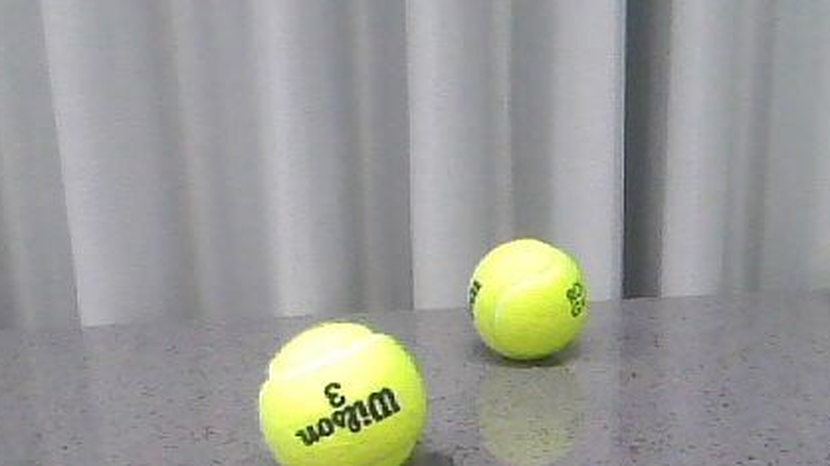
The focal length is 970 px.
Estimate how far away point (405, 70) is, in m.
0.657
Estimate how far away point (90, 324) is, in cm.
67.5
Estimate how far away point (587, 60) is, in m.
0.647
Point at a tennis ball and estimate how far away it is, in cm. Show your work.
Position in the image: (343, 389)
Opposite edges: (266, 381), (418, 432)
Apparent size = sqrt((418 - 266)^2 + (432 - 381)^2) = 160 px
Actual size ≈ 6.5 cm
Depth = focal length * actual size / apparent size = 970 * 6.5 / 160 = 39.4 cm
